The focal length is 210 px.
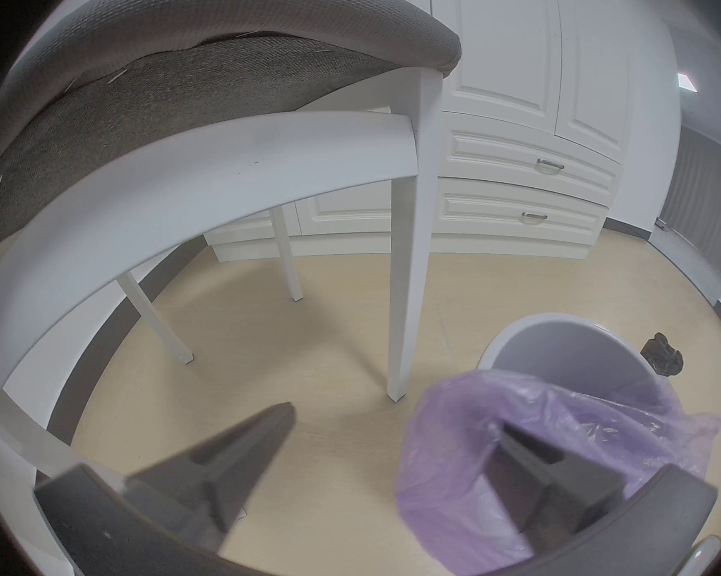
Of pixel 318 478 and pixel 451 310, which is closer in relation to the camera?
pixel 318 478

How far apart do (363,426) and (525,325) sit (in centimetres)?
28.6

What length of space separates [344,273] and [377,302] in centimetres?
17.0

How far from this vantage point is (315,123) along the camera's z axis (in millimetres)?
80

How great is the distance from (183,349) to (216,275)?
387 mm

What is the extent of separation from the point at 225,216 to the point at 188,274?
0.948 m

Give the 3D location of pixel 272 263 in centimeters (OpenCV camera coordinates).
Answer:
(-31.8, -9.1, 74.4)

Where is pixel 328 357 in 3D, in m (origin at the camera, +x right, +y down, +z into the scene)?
(-0.066, 0.142, 0.427)

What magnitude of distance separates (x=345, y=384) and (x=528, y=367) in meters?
0.300

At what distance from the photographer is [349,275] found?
652mm

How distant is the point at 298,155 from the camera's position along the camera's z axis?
81 millimetres

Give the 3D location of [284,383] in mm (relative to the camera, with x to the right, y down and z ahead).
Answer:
(-149, 184, 382)

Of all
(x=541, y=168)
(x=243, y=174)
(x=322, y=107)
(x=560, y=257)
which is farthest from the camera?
(x=560, y=257)

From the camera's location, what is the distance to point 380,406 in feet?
1.104

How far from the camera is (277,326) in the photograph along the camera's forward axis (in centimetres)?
50.4

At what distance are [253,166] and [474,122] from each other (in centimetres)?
64.5

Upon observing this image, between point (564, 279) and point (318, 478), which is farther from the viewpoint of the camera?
point (564, 279)

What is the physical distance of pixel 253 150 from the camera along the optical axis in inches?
2.72

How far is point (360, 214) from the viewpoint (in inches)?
25.91

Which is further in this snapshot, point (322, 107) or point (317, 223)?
point (317, 223)

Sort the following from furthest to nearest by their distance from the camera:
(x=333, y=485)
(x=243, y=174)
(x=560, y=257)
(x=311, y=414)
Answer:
(x=560, y=257) → (x=311, y=414) → (x=333, y=485) → (x=243, y=174)

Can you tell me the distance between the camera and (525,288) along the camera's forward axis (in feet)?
1.799

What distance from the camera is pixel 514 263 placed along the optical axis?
658 millimetres
